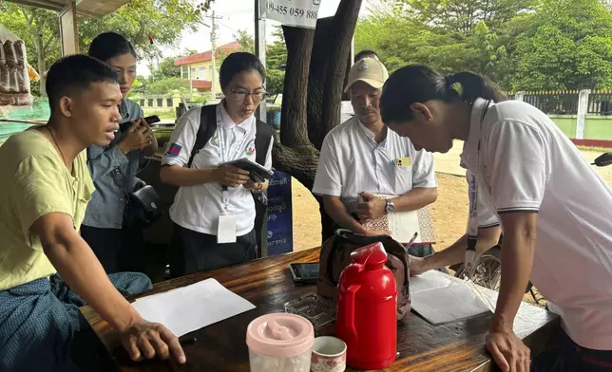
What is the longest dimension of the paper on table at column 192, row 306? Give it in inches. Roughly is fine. 12
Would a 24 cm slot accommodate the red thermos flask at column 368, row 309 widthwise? yep
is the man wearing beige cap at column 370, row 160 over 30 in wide nope
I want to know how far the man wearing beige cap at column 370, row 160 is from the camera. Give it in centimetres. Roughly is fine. 223
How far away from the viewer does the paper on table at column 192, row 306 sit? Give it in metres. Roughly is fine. 1.62
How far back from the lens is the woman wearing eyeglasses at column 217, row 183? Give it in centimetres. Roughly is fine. 223
